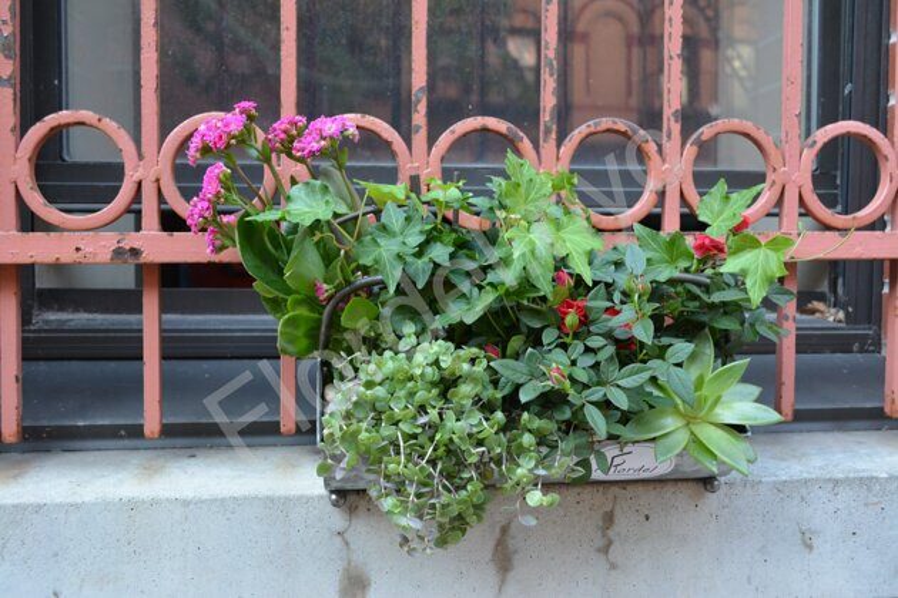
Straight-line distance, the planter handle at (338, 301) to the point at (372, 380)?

Best guess: 0.11 metres.

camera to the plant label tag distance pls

Approximately 1.39 metres.

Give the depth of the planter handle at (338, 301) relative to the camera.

Its depth is about 1.34 metres.

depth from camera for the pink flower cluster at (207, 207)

Close to 1.34 metres.

